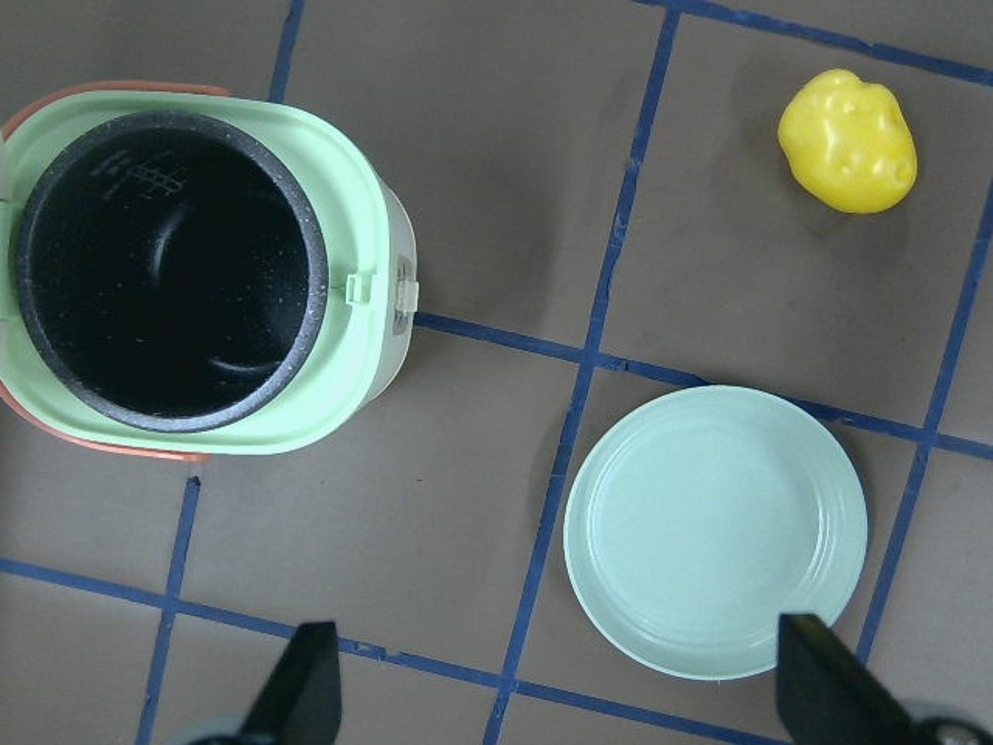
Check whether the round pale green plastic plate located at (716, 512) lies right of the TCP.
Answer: Yes
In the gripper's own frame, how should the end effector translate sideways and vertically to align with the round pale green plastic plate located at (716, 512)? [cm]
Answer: Right by 13.5 cm, down by 6.9 cm
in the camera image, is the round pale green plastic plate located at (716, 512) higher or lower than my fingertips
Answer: Higher
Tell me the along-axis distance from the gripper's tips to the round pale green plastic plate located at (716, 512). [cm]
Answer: ~32.7 cm
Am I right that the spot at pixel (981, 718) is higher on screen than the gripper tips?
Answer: No
